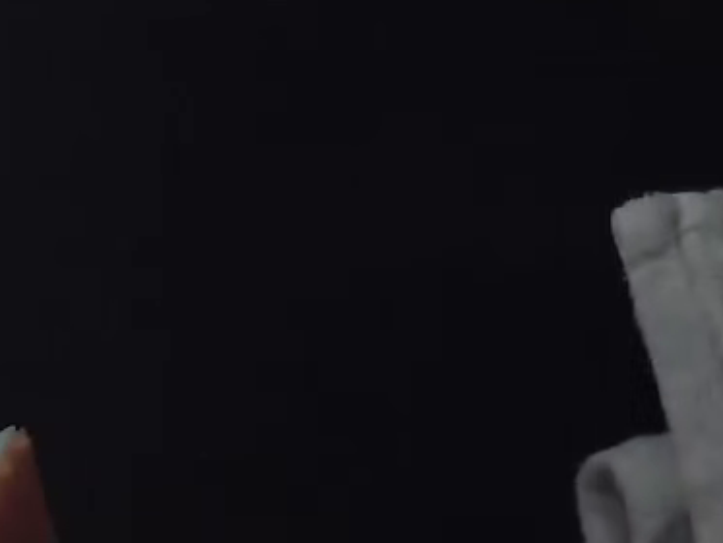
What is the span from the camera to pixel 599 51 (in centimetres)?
23.2

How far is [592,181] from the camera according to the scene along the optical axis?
0.219 meters

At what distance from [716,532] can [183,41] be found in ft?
0.478

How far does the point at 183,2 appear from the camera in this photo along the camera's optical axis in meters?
0.224

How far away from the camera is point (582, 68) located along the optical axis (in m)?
0.230

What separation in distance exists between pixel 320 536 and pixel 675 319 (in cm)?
7.3

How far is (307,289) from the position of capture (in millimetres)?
203

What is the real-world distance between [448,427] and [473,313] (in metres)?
0.023

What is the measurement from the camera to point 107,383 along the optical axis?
0.628 feet

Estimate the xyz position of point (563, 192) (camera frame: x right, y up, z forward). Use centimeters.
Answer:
(4.1, 1.6, 21.7)

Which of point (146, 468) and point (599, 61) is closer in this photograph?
point (146, 468)

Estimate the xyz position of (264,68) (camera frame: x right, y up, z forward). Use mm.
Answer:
(-21, 42, 220)

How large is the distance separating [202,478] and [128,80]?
3.31 inches

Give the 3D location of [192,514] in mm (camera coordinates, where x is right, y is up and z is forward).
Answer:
(-31, -43, 184)

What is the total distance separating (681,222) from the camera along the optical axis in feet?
0.605

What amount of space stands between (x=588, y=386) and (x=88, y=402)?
0.095 meters

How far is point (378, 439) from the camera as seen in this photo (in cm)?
19.4

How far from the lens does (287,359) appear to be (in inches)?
7.79
